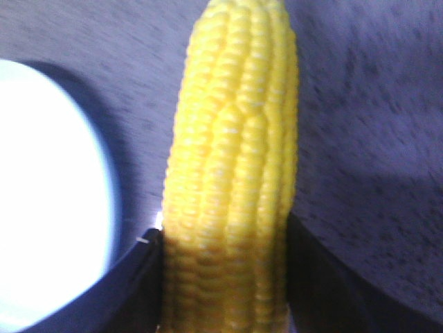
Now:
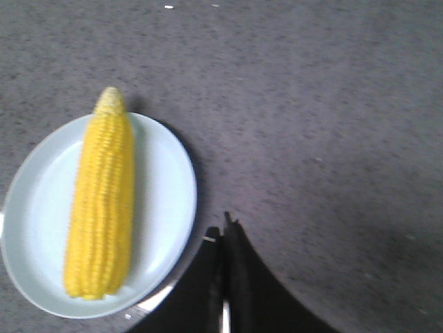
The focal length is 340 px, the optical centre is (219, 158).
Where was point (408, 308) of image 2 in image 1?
out of view
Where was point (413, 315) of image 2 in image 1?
out of view
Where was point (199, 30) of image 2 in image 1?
out of view
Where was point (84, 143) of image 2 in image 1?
out of view
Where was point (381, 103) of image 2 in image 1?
out of view
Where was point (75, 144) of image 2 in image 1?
out of view
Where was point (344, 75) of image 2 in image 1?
out of view
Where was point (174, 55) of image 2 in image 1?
out of view
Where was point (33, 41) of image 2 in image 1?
out of view
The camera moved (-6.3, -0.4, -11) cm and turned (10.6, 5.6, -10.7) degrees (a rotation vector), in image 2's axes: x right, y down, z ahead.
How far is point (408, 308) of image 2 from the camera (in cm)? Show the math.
Match in image 1: out of view, so can't triangulate
Depth ≈ 25.4 cm
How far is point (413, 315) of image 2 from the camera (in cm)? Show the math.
Match in image 1: out of view, so can't triangulate
Depth ≈ 25.2 cm
